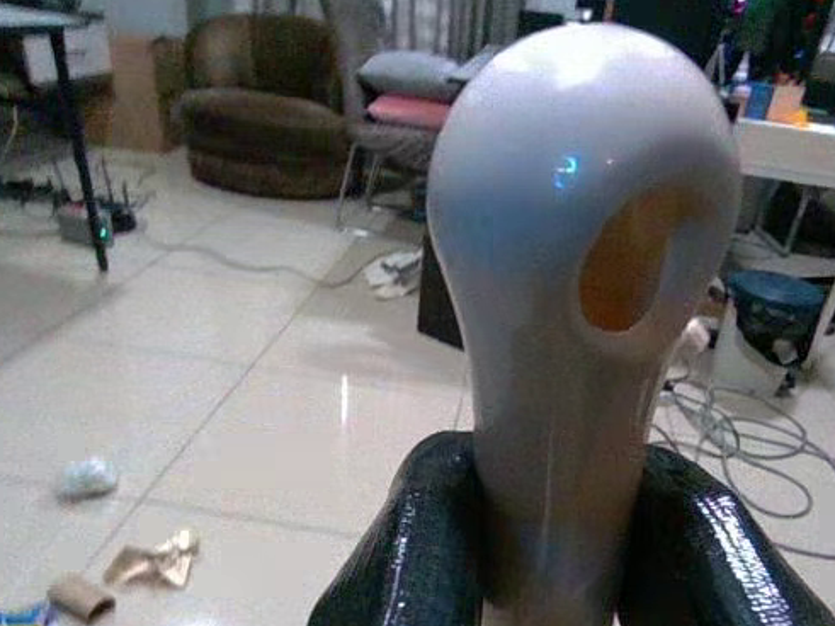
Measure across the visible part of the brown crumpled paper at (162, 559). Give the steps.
Physical size: about 12.3 cm
Edge pixels: (113, 559), (193, 559)
Apparent size = 193 - 113 = 80 px
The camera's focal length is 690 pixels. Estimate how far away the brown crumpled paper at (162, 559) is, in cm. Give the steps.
Depth = focal length * physical size / apparent size = 690 * 12.3 / 80 = 106.1 cm
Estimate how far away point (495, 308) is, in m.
0.066
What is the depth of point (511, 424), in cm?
7.4
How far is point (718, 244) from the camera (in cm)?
6.9
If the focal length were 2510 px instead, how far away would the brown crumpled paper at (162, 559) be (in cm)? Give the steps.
Depth = focal length * physical size / apparent size = 2510 * 12.3 / 80 = 385.9 cm
